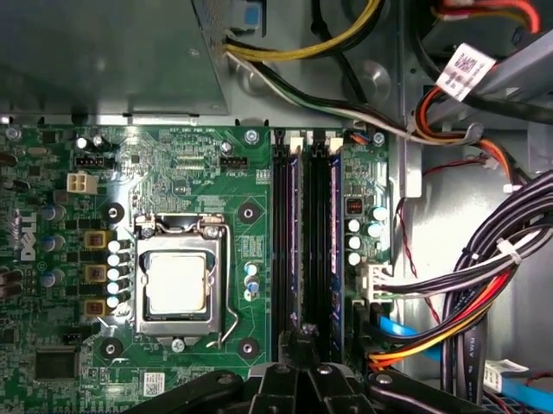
Q: So how far away from us is the barcode tag in this picture? Reply in plain English.
A: I'd say 4.9 in.
Q: Compute the depth of the green circuit board in camera coordinates. Reply in plain English.
A: Roughly 7.6 in from the viewpoint.
Q: I'd like to know the width of the barcode tag. Reply in plain English.
A: 0.5 in
Q: In this picture, how far from the camera is the ram? Reply in plain English.
A: I'd say 7.4 in.
